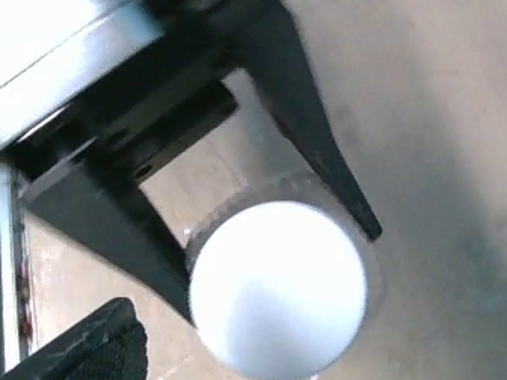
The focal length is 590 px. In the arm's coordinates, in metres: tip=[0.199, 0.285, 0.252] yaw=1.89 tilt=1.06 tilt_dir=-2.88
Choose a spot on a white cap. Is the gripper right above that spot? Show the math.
White cap: pixel (279, 287)
Where the gripper would land: (329, 368)
Offset right in the image ≈ -0.012 m
Offset up in the image ≈ 0.015 m
Image right, in the arm's axes = (cos(yaw), sin(yaw)) = (cos(1.89), sin(1.89)) = (-0.314, 0.949)
Image up, in the arm's axes = (-sin(yaw), cos(yaw)) = (-0.949, -0.314)
Move = offset right · image right + offset up · image up = -0.012 · (-0.314, 0.949) + 0.015 · (-0.949, -0.314) = (-0.010, -0.016) m
New position = tip + move = (0.199, 0.285) + (-0.010, -0.016) = (0.189, 0.269) m
Distance to move = √((-0.010)² + (-0.016)²) = 0.019 m
Lined up (within 0.02 m)? 0.019 < 0.02, so yes
